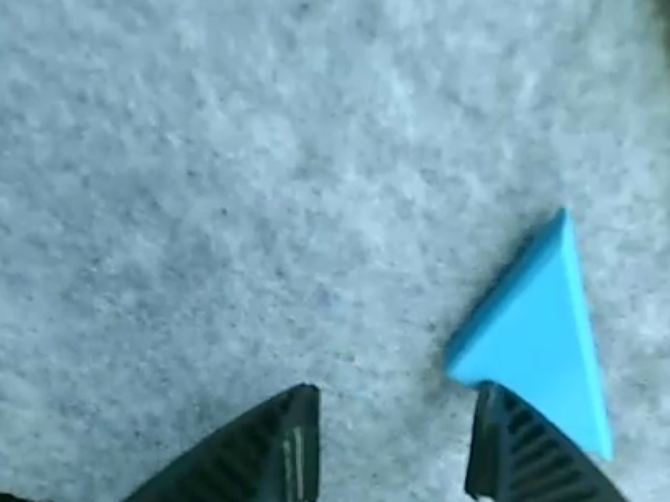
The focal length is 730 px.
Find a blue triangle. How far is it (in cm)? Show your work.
Location: (527, 341)
Edge pixels: (448, 358), (591, 332)
Apparent span = √((591 − 448)² + (358 − 332)²) = 145 px
Real span ≈ 2.4 cm
Depth = focal length × real span ÷ apparent span = 730 × 2.4 ÷ 145 = 12.1 cm
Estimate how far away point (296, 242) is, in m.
0.119
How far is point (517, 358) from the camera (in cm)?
12.1
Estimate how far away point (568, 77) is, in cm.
10.3
